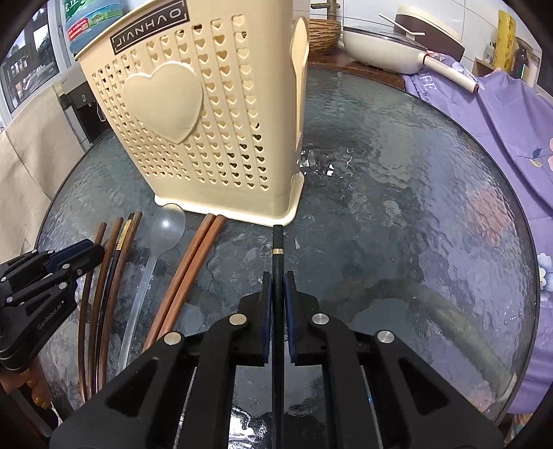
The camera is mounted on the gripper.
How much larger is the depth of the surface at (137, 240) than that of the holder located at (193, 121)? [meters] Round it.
About 0.06 meters
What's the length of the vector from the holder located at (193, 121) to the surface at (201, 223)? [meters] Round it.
About 0.09 meters
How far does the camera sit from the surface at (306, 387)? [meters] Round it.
About 0.09 meters
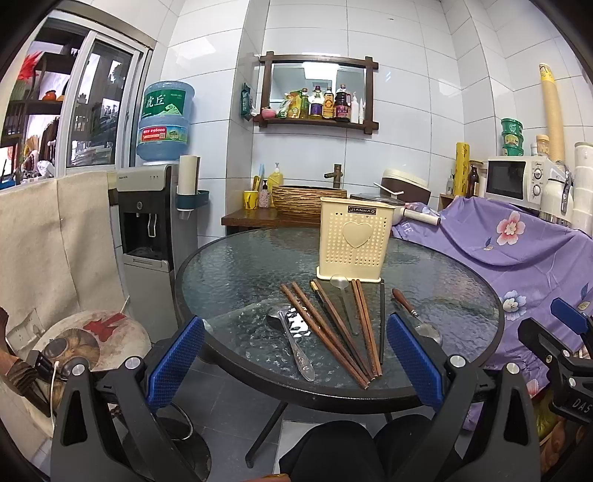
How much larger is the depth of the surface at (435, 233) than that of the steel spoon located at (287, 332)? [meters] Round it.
About 0.59 meters
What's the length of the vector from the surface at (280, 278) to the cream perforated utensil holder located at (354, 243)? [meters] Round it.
About 0.16 meters
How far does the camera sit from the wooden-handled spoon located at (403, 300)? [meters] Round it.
About 0.36 meters
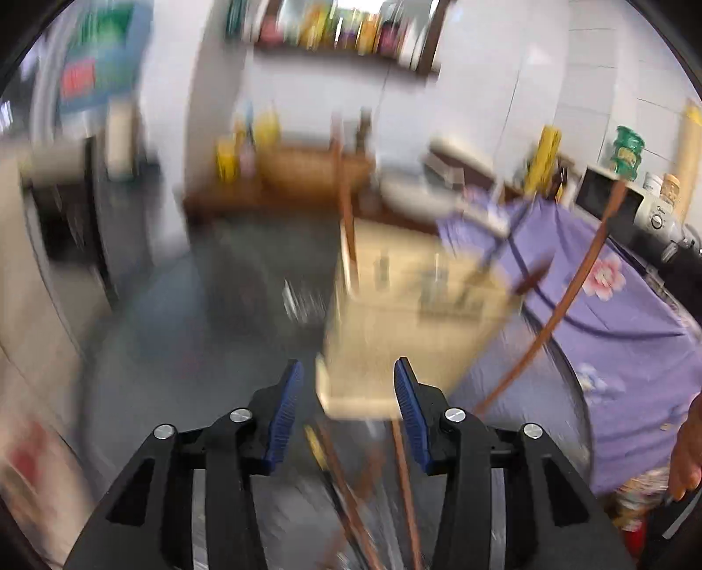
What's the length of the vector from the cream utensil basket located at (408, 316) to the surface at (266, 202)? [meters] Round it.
About 0.63 meters
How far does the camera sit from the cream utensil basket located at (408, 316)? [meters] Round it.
About 0.17 meters
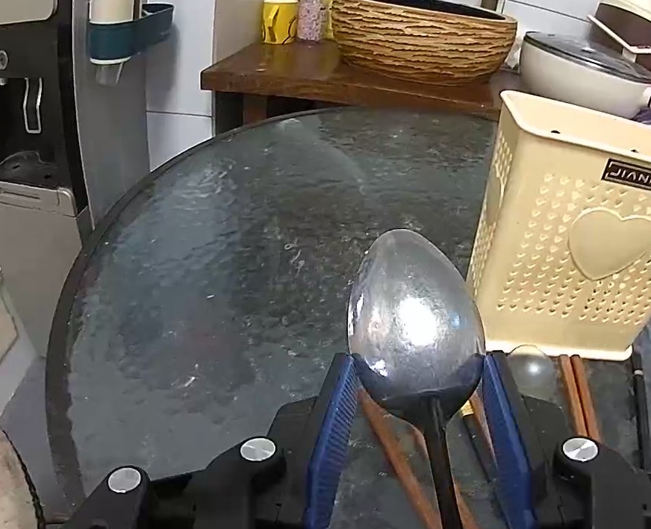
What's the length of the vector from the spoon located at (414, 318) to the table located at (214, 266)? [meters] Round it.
About 0.26 meters
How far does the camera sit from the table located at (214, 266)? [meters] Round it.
About 0.35 meters
